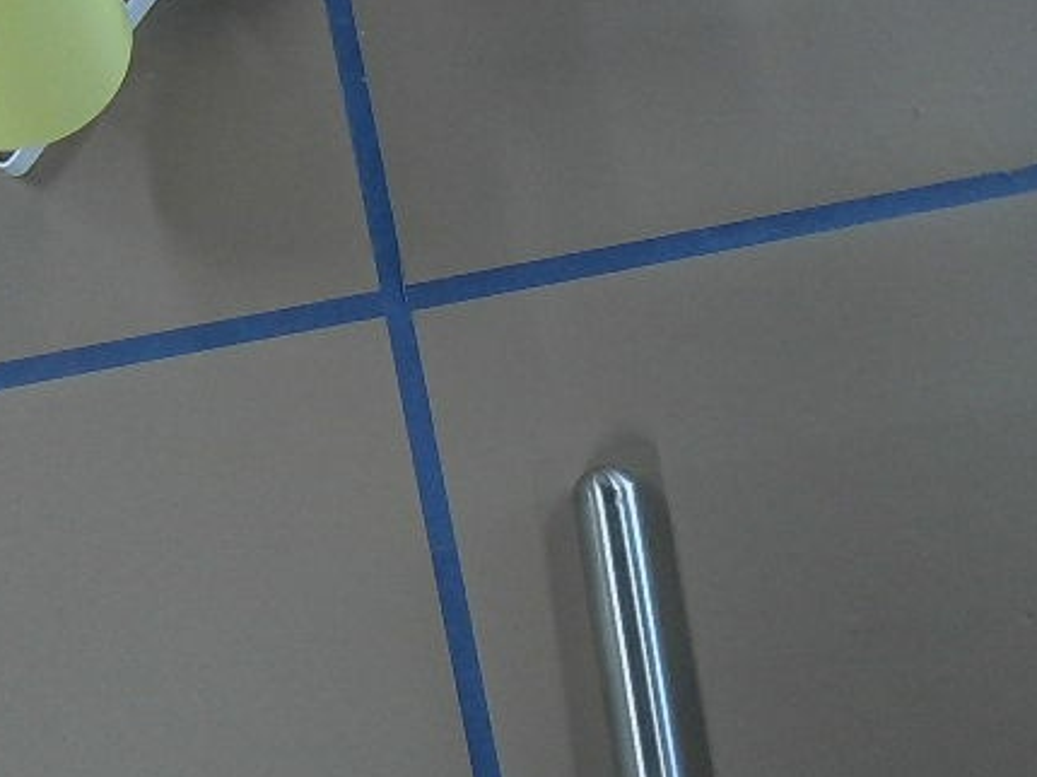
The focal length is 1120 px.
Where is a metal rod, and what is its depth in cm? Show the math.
Pixel: (620, 561)
Opposite edges: (611, 719), (673, 710)
Size in pixels = √((673 - 611)² + (719 - 710)²) = 63 px
Actual size ≈ 2.2 cm
Depth = focal length · actual size / size in pixels = 1120 · 2.2 / 63 = 39.1 cm
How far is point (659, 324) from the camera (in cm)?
41.4
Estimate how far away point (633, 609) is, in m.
0.39
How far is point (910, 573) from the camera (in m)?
0.41
